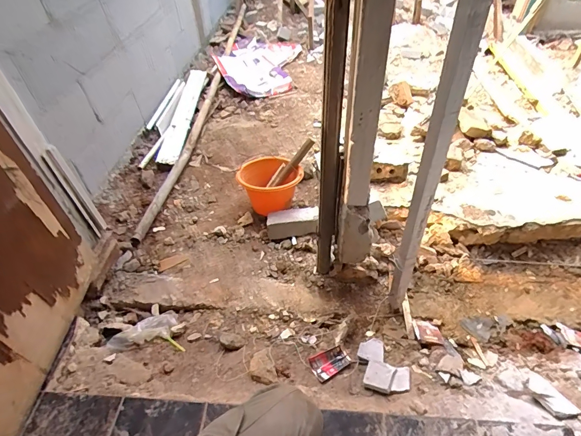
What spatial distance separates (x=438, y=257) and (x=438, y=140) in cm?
64.1

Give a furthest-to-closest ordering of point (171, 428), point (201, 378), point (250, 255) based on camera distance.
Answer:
point (250, 255), point (201, 378), point (171, 428)

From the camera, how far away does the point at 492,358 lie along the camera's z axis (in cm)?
98.6

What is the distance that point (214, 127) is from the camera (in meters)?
1.944

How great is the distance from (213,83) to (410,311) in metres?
1.689

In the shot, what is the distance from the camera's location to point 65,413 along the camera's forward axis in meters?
0.803

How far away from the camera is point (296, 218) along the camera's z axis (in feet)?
4.310

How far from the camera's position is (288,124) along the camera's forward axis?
76.27 inches

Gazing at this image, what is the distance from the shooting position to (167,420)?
0.790m

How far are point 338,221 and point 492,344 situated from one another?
1.908 ft

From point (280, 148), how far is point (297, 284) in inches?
30.94

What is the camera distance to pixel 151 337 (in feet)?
3.502

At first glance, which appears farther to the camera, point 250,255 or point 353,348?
point 250,255

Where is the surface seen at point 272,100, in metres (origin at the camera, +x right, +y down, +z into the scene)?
(-0.109, -0.701, 2.110)

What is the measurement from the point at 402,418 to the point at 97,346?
2.688 feet

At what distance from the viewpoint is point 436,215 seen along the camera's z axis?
123.2 centimetres

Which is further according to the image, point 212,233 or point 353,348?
point 212,233

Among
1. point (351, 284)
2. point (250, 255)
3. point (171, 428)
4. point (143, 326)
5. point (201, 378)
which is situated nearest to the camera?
point (171, 428)

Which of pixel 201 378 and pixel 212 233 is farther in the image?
pixel 212 233

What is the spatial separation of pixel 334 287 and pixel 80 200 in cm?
84.3

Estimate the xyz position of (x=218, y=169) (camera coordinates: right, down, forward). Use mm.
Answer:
(-340, -226, 1656)

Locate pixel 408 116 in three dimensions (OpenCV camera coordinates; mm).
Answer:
(640, -549, 1908)

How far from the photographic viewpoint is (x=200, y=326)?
1.107 meters
